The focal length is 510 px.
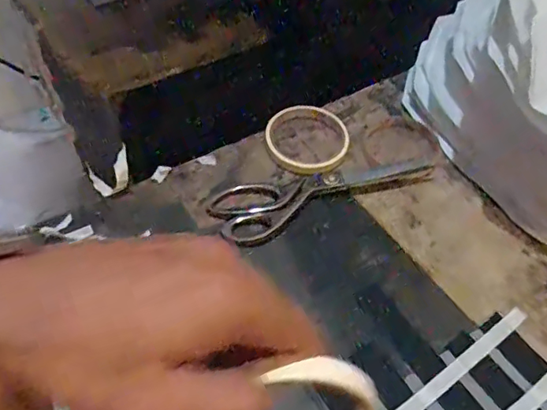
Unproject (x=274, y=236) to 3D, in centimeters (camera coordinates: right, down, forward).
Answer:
(0.1, 2.9, 46.9)

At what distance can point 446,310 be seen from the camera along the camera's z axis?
0.434m

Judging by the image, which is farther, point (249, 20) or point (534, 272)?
point (249, 20)

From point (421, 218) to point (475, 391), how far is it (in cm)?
17.0

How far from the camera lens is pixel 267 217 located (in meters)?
0.484

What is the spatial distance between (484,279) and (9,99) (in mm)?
946

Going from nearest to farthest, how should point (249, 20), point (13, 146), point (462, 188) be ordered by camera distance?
1. point (462, 188)
2. point (249, 20)
3. point (13, 146)

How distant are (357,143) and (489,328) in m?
0.231

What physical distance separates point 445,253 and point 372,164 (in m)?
0.120

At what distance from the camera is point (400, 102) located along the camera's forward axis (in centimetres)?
59.7

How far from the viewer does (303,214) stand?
485 mm

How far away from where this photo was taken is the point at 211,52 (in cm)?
59.0

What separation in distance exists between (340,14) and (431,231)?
288 mm

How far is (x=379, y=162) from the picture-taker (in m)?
0.540

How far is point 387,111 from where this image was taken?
0.590 metres

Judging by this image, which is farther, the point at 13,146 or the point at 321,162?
the point at 13,146

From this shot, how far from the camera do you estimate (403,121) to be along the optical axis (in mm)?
578

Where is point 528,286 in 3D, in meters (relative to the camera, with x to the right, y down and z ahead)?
(0.226, 0.072, 0.454)

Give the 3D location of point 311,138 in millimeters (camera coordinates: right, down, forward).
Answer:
(42, -73, 562)

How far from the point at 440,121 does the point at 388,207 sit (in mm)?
135

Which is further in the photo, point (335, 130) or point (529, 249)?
point (335, 130)

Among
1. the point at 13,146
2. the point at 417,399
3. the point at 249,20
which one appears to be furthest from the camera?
the point at 13,146

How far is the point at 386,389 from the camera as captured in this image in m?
0.388
